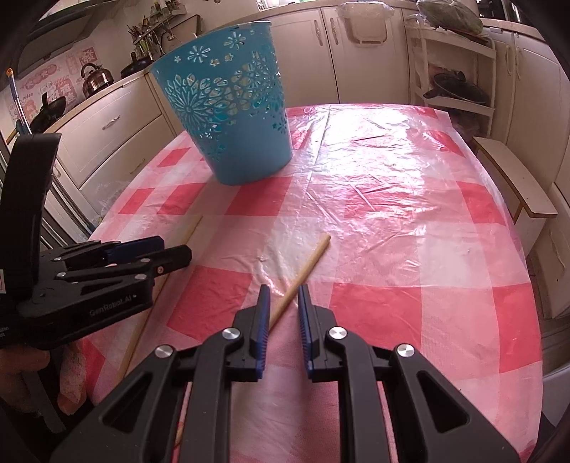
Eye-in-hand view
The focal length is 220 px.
Is it the basket located at 232,118 or the surface at 442,124 that's farther from the camera? The surface at 442,124
Is it the surface at 217,349 or the surface at 456,264 that's farther from the camera? The surface at 456,264
Along the viewing direction, how far away is the surface at 129,365? About 11.4 centimeters
